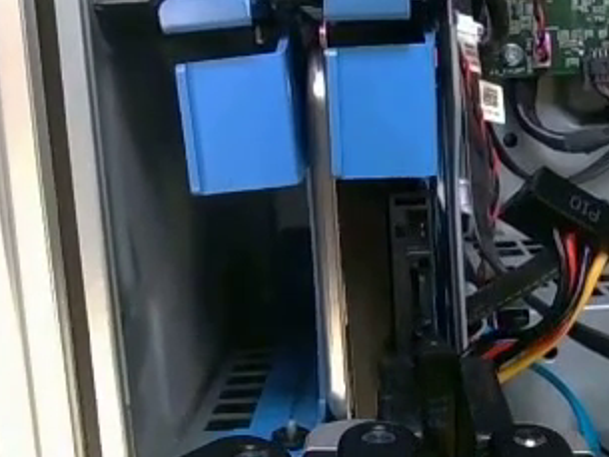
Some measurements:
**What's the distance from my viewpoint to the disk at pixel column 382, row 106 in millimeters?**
152 millimetres.

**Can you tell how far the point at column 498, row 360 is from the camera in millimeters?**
Its depth is about 162 millimetres.

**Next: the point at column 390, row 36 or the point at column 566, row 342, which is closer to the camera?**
That would be the point at column 390, row 36.

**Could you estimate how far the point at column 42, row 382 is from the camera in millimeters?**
Roughly 345 millimetres from the viewpoint.

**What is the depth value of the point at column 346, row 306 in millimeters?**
It's roughly 168 millimetres from the lens.

